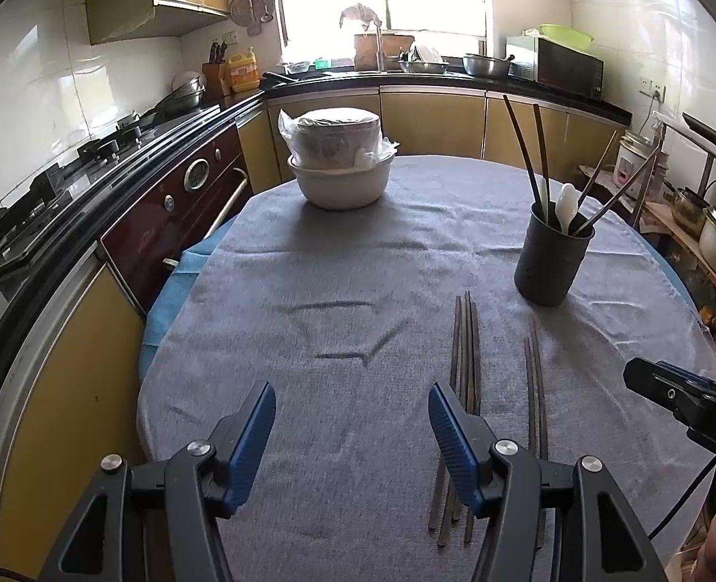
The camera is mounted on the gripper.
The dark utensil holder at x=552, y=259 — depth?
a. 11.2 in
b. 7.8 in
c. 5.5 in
a.
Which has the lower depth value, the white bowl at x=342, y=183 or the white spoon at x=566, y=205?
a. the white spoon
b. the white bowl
a.
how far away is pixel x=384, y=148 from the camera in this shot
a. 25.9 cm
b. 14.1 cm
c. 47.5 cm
c.
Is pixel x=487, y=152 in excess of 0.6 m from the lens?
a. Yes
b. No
a.
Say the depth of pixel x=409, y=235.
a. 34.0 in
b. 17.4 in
b.
